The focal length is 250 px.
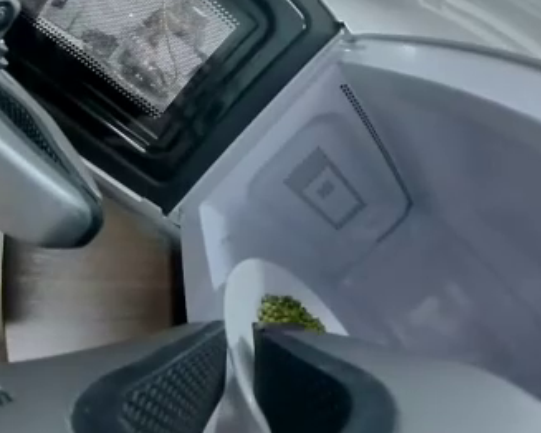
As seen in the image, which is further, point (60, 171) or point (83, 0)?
point (83, 0)

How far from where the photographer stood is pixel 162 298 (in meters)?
0.179

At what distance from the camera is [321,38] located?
0.588 ft

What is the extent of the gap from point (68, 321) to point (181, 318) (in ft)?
0.278

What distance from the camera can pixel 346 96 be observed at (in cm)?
20.4

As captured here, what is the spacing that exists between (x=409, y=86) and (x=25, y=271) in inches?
9.82

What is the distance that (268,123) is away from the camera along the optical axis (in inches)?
7.96

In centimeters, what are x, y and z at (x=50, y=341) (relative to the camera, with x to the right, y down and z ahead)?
(-10.9, 6.7, 9.3)

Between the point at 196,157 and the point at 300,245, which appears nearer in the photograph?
the point at 196,157

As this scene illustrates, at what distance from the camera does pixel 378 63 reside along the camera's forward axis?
147 millimetres

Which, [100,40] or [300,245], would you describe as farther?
[300,245]

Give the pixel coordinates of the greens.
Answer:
(288, 311)

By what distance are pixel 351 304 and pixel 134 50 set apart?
40.1 cm

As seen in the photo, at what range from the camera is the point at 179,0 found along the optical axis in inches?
5.81

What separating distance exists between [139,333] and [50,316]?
5.7 cm

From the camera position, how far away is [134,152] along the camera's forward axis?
0.194 meters

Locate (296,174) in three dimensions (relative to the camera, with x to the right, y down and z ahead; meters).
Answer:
(0.029, -0.046, 0.270)

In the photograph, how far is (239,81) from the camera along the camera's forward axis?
18.9 cm
